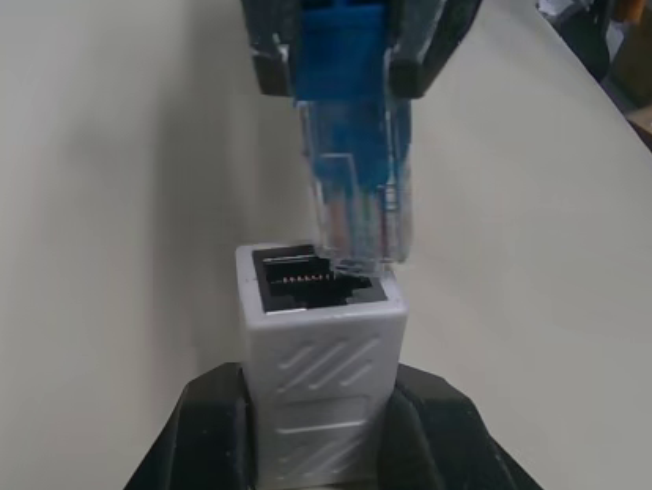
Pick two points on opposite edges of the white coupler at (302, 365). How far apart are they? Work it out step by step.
Actual size ≈ 2.0 cm
Opposite edges: (243, 369), (399, 360)
Apparent size = √((399 − 243)² + (369 − 360)²) = 156 px
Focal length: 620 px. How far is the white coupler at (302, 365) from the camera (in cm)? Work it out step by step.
Distance = focal length × actual size / apparent size = 620 × 2.0 / 156 = 7.9 cm
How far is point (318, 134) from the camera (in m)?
0.071
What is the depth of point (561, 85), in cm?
19.4
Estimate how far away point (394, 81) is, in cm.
6.5
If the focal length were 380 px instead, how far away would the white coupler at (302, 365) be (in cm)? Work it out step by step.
Distance = focal length × actual size / apparent size = 380 × 2.0 / 156 = 4.9 cm
